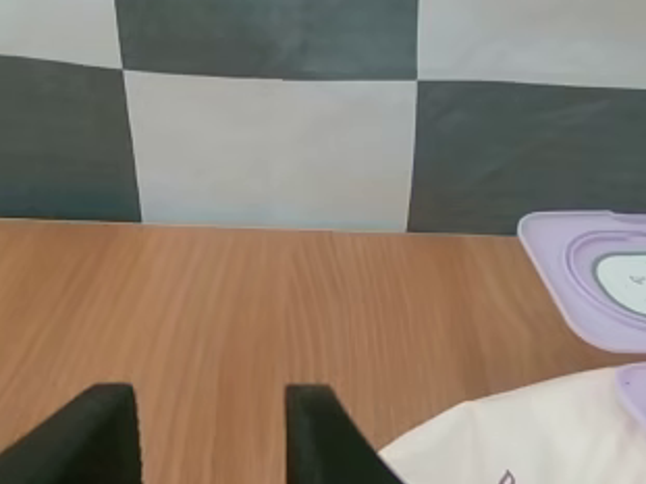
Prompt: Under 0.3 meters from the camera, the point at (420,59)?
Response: no

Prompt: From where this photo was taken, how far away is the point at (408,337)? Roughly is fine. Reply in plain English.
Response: It's 0.38 meters away.

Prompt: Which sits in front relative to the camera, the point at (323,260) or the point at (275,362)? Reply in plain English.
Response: Closer: the point at (275,362)

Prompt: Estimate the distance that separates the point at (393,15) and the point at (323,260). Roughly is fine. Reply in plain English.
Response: They're about 0.13 meters apart.

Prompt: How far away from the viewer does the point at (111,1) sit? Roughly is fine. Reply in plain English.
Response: Estimated at 0.40 meters.

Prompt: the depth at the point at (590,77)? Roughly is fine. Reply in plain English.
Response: I'd say 0.41 meters.

